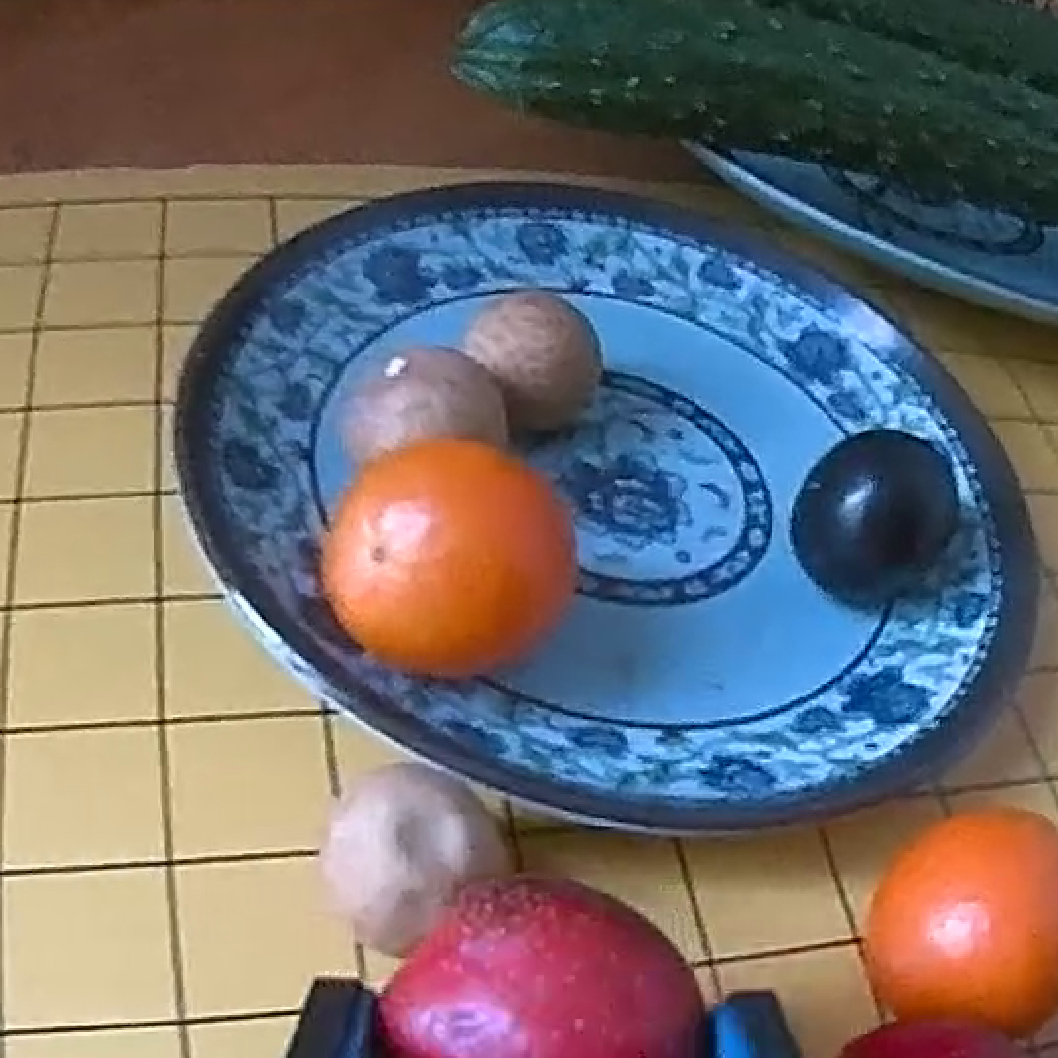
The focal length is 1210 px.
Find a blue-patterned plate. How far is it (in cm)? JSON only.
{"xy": [783, 747], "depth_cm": 17.8}
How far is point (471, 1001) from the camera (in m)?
0.111
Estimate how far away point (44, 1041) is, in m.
0.139
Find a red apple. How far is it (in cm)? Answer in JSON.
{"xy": [544, 1023], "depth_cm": 10.9}
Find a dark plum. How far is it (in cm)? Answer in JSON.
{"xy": [877, 519], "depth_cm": 18.6}
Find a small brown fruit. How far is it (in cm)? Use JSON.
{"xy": [410, 852], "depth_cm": 14.1}
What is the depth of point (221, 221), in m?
0.237
